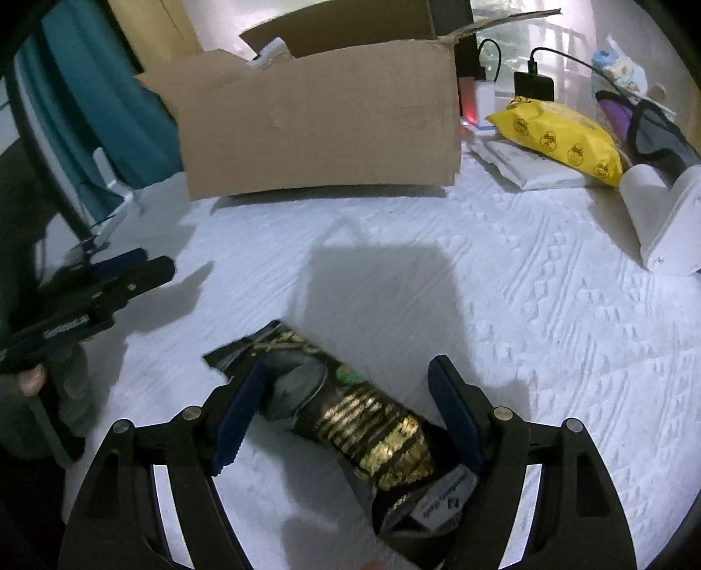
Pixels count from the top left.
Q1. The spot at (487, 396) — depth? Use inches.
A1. 4.0 inches

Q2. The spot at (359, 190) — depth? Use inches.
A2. 9.2 inches

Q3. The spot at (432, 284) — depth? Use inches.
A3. 5.9 inches

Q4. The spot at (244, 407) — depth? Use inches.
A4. 3.3 inches

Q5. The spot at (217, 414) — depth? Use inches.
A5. 2.8 inches

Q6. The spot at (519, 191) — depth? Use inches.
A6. 7.3 inches

